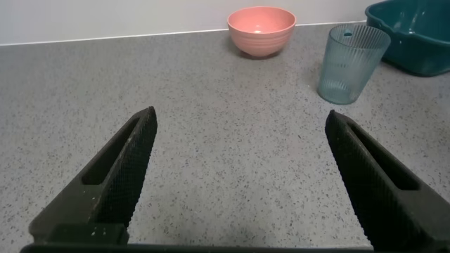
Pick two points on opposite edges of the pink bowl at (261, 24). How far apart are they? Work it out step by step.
Real span ≈ 12.8 cm
Opposite edges: (230, 31), (292, 31)
Apparent span = 292 - 230 = 62 px
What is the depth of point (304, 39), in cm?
56.9
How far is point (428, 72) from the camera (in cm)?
42.2
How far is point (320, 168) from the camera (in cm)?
30.9
